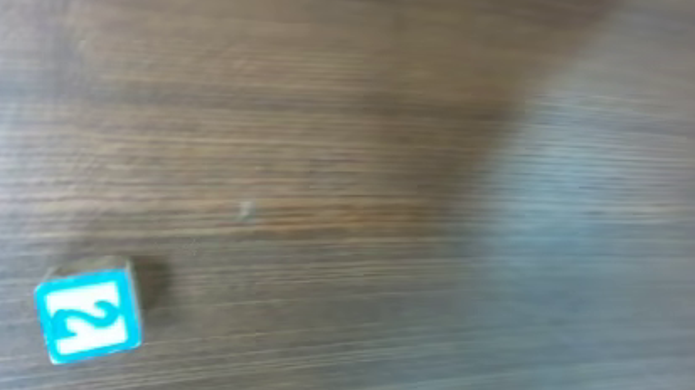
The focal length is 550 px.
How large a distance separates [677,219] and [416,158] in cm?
17.4

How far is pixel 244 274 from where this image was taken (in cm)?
23.7

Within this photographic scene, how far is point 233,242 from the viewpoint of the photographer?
9.22 inches

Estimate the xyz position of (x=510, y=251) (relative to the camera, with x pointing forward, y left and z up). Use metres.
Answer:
(0.279, -0.085, -0.029)

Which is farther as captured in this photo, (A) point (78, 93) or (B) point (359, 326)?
(B) point (359, 326)

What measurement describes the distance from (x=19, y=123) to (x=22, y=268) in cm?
5.4

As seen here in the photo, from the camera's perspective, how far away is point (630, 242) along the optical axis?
30.4 cm

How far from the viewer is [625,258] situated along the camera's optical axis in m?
0.304

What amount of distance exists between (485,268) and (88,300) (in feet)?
0.597

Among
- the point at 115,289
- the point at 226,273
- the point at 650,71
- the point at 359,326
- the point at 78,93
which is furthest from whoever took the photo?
the point at 650,71

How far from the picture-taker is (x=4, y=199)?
0.206 metres

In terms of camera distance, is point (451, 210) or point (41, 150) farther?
point (451, 210)

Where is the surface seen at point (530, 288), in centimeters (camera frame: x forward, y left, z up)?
(28.6, -9.8, -5.0)

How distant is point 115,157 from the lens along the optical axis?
21.7 centimetres

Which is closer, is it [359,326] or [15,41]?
[15,41]

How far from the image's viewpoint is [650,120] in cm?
29.9

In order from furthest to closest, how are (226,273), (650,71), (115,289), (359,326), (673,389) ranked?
1. (673,389)
2. (650,71)
3. (359,326)
4. (226,273)
5. (115,289)

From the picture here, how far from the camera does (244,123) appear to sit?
0.758ft

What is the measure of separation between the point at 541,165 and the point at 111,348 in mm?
214

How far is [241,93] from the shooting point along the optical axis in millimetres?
229

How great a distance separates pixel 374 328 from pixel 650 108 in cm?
19.4

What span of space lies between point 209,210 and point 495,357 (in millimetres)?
167

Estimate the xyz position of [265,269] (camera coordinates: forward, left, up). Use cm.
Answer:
(24.0, 3.6, -3.3)
